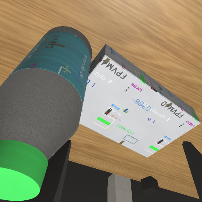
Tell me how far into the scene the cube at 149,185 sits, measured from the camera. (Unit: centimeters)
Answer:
The cube at 149,185 sits about 32.2 centimeters away.
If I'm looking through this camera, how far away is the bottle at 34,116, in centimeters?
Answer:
8.9 centimeters from the camera.
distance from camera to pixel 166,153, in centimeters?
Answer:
I'd estimate 29.1 centimeters.
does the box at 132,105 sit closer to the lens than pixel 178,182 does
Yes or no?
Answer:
Yes.
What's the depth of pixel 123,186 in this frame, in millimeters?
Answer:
1616 millimeters from the camera.
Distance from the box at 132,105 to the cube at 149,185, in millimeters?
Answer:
They're about 202 millimeters apart.
